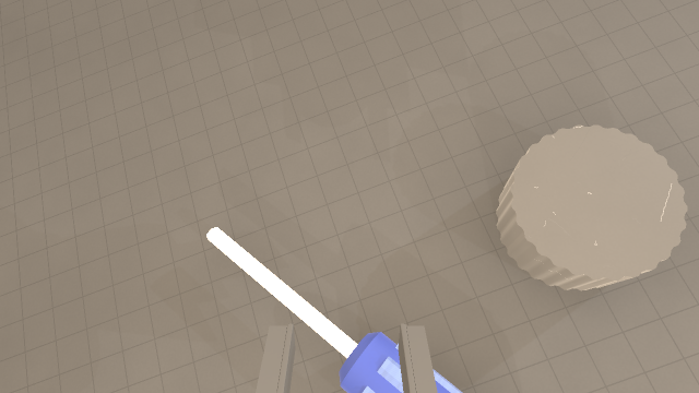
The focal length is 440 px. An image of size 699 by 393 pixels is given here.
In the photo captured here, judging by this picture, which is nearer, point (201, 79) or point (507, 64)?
point (507, 64)

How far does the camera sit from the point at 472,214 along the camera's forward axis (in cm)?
16.9

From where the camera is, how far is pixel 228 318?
170mm

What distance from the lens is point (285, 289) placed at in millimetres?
156

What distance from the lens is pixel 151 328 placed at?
17.3 centimetres

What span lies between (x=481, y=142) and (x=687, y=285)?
0.284ft

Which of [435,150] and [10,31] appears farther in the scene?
[10,31]

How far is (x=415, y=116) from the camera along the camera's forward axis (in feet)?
0.610

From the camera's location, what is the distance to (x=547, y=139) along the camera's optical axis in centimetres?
14.6

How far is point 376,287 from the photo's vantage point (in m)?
0.166

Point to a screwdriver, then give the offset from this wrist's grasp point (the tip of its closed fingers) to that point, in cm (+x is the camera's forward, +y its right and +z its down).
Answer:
(364, 359), offset (1.3, 0.5, 1.2)

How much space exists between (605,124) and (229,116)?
158 millimetres

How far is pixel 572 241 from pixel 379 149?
0.268 feet

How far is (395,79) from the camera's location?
19.3 cm

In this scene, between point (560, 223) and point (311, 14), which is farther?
point (311, 14)

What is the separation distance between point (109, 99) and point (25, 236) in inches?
2.84

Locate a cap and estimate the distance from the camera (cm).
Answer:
(590, 209), 13.7 cm

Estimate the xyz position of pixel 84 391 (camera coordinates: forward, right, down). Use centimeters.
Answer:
(16.9, -10.2, 7.5)

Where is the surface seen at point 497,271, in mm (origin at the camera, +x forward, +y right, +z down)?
(162, 54, 28)
